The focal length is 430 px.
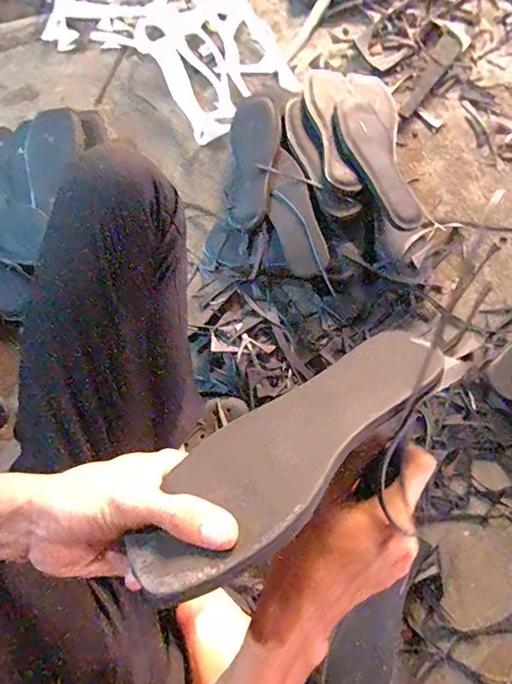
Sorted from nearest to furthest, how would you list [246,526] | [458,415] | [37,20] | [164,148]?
[246,526] → [458,415] → [164,148] → [37,20]

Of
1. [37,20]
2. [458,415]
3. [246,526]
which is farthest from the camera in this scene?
[37,20]

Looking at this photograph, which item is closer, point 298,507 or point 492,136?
point 298,507

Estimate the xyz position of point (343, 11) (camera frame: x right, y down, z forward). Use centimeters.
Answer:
(17.3, -65.2, 85.0)

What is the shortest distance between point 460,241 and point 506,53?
1.389 ft

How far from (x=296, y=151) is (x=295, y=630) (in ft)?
2.146

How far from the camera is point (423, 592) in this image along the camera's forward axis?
0.600 metres

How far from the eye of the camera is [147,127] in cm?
79.3

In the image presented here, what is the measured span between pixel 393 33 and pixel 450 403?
0.717m

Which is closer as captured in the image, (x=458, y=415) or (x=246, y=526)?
(x=246, y=526)

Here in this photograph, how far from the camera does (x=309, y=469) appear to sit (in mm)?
260

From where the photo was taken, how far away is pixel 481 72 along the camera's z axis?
0.825m

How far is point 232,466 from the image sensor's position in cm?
27.3

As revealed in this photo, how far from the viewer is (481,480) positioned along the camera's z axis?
0.643 m

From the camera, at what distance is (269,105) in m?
0.737

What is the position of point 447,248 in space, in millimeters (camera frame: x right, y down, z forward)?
(327, -160, 734)

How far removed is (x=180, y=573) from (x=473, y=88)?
0.959 m

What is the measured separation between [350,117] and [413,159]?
158 millimetres

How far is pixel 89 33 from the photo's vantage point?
855 millimetres

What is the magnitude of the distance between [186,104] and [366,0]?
0.426 meters

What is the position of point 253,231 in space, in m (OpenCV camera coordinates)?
(-0.004, -0.185, 0.717)

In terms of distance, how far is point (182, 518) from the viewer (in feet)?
0.758

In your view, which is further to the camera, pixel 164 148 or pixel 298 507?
pixel 164 148
